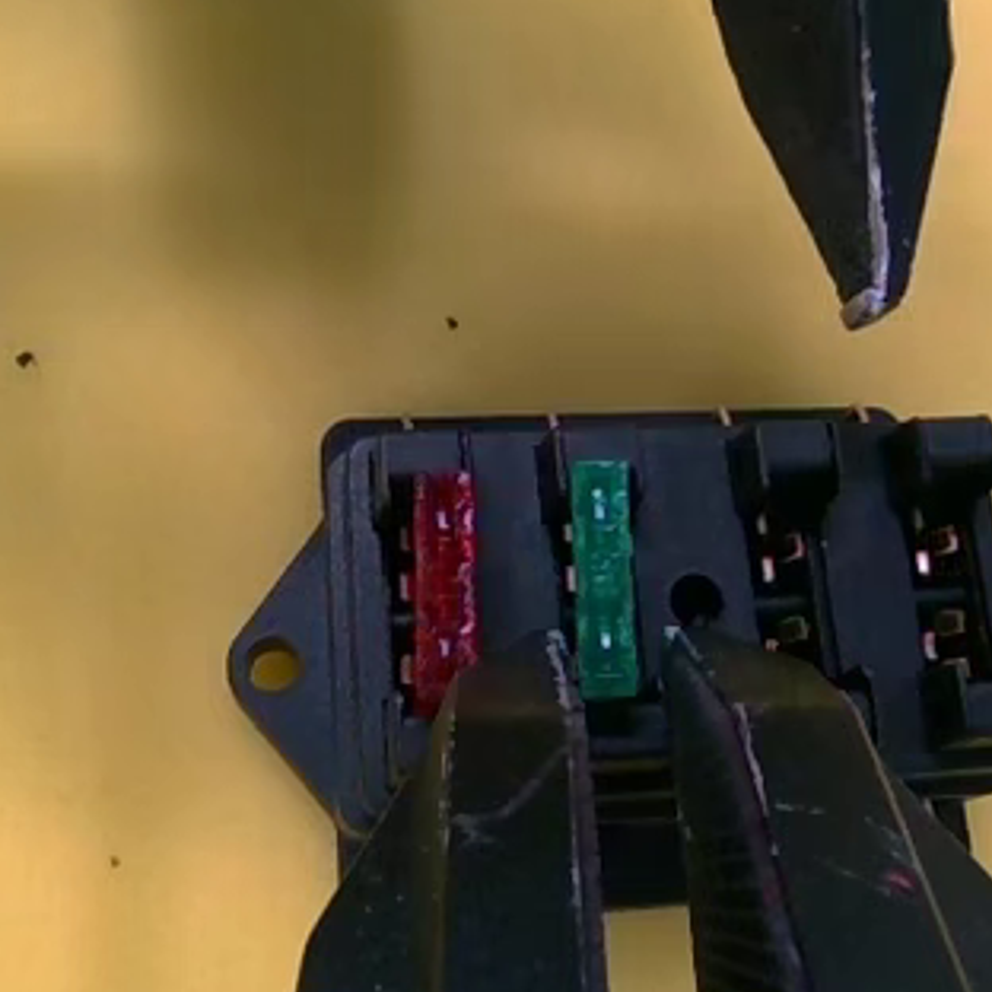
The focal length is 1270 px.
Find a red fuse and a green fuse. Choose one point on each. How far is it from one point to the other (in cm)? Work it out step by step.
Red fuse: pixel (440, 513), depth ≈ 11.6 cm
Green fuse: pixel (605, 551), depth ≈ 11.8 cm
Difference in the image plane ≈ 1.6 cm
Depth difference = 11.8 − 11.6 = 0.2 cm
Distance = √(difference in the image plane² + depth difference²) = √(1.6² + 0.2²) = 1.6 cm
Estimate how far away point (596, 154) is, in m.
0.152
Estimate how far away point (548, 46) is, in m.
0.154
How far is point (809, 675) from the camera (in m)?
0.089
